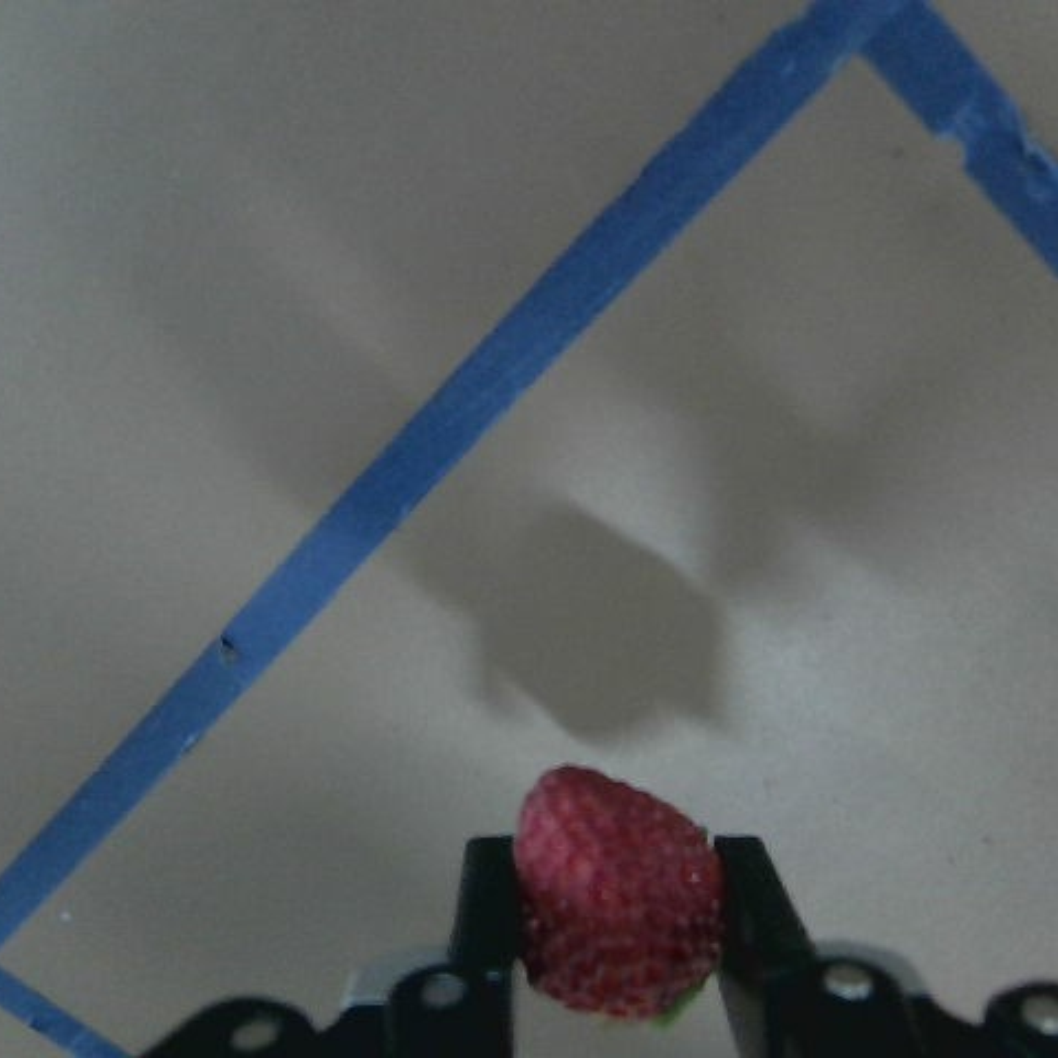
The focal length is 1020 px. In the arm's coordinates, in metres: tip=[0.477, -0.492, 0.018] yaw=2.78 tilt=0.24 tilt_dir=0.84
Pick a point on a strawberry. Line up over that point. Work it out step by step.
Strawberry: pixel (618, 871)
Going straight down, the gripper lands at: (614, 901)
Error right in the picture ≈ 0.001 m
Error up in the picture ≈ 0.019 m
Picture right, in the arm's axes = (cos(yaw), sin(yaw)) = (cos(2.78), sin(2.78)) = (-0.935, 0.354)
Picture up, in the arm's axes = (-sin(yaw), cos(yaw)) = (-0.354, -0.935)
Move = error right × picture right + error up × picture up = 0.001 × (-0.935, 0.354) + 0.019 × (-0.354, -0.935) = (-0.008, -0.017) m
Target = tip + move = (0.477, -0.492) + (-0.008, -0.017) = (0.469, -0.509) m
Distance to move = √((-0.008)² + (-0.017)²) = 0.019 m
Lined up before the move (within 0.02 m)? 0.019 < 0.02, so yes
